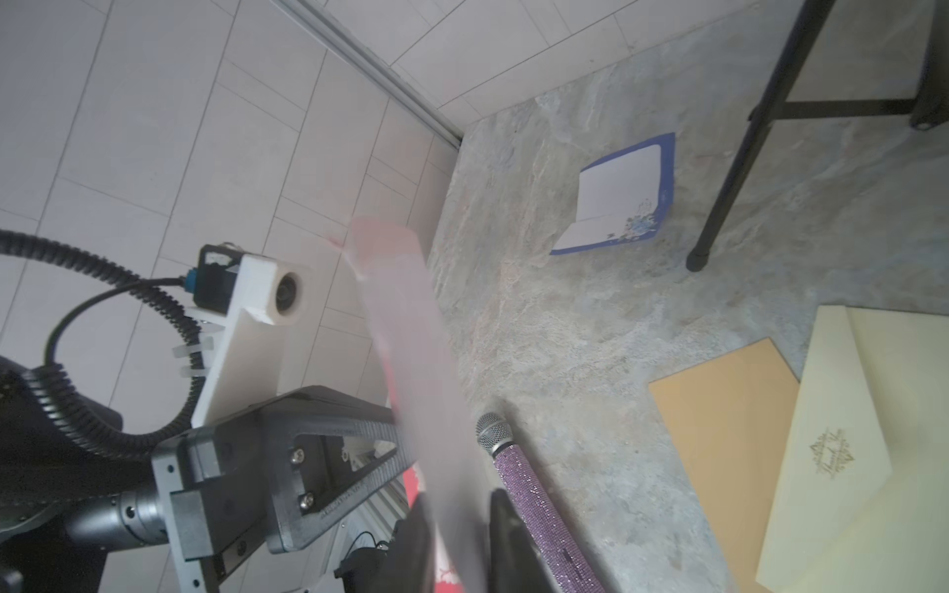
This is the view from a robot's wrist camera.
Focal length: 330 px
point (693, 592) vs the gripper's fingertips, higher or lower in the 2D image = lower
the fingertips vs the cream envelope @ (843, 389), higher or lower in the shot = lower
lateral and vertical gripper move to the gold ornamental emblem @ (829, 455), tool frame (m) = 0.294 right, 0.124 down
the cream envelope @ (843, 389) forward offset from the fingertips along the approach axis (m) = 0.155
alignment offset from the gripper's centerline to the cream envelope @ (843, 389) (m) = 0.309 right, 0.082 down
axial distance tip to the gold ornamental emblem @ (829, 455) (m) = 0.131
